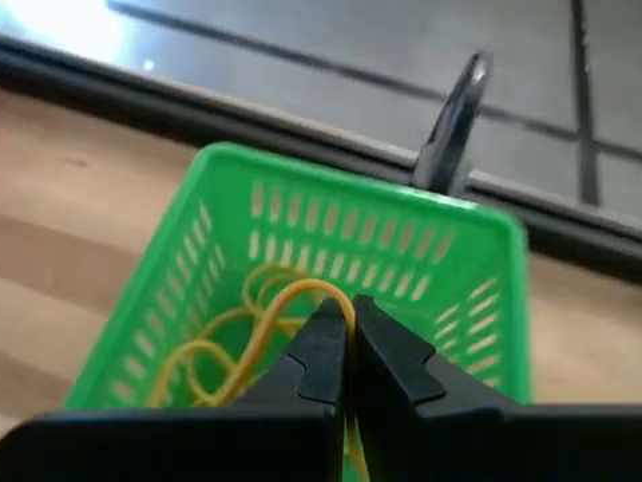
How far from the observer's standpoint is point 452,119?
204 millimetres

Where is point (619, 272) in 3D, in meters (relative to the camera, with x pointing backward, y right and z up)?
(-0.209, 0.142, -0.015)

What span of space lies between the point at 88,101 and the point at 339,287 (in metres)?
0.164

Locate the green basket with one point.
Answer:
(314,289)

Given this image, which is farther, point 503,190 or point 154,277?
point 503,190

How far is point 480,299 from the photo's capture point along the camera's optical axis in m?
0.152

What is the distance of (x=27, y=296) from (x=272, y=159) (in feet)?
0.376

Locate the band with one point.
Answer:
(289,297)

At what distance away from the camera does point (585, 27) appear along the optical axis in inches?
63.84

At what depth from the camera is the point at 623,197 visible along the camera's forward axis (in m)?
1.148

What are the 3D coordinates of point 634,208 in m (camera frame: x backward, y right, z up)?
(-1.131, 0.807, 0.084)

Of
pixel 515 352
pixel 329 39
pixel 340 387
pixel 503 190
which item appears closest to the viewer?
pixel 340 387

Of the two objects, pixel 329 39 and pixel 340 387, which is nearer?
pixel 340 387

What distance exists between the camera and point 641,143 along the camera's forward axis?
4.226 ft

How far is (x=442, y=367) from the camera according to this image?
0.069m

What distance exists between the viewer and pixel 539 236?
0.207 m

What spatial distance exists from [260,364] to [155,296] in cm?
5.4

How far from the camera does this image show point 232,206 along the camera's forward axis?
16.3cm
